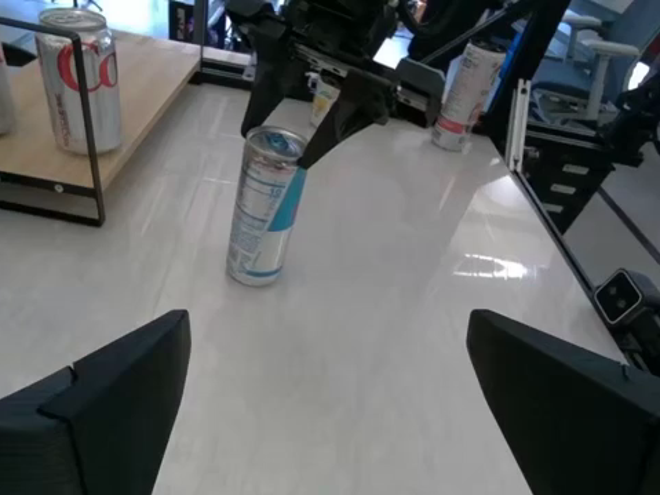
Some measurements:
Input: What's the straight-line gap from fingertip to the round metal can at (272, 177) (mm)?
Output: roughly 252 mm
